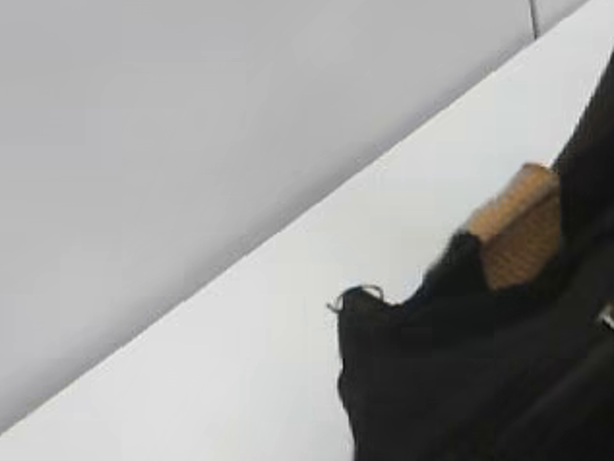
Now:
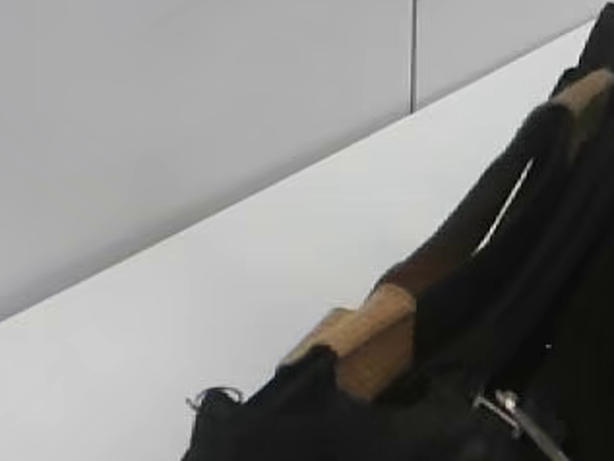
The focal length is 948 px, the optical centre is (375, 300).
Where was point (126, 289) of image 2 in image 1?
[275, 262]
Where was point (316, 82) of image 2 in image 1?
[429, 21]
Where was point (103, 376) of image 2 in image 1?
[265, 348]
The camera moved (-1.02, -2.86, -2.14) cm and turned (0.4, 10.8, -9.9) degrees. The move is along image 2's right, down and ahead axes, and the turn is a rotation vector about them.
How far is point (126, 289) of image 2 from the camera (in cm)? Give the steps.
In image 1: (275, 262)
Lens distortion: small
With the camera's turn undone = (275, 262) rotated by (-0.4, -10.8, 9.9) degrees = (97, 234)
Shift in y = 234 - 289 = -55 px
Pixels from centre = 234 - 300 = -66 px
Depth = (focal length × move down - pixels from centre × move ahead) / shift = (948 × (-2.86) - (-66) × (-2.14)) / (-55) = (-2711.28 - 141.24) / (-55) = -2852.52 / (-55) = 51.9 cm
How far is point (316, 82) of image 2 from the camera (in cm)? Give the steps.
In image 1: (429, 21)
Lens distortion: small
With the camera's turn undone = (429, 21) rotated by (-0.4, -10.8, 9.9) degrees = (297, 26)
Shift in y = 26 - 82 = -56 px
Pixels from centre = 26 - 300 = -274 px
Depth = (focal length × move down - pixels from centre × move ahead) / shift = (948 × (-2.86) - (-274) × (-2.14)) / (-56) = (-2711.28 - 586.36) / (-56) = -3297.64 / (-56) = 58.9 cm
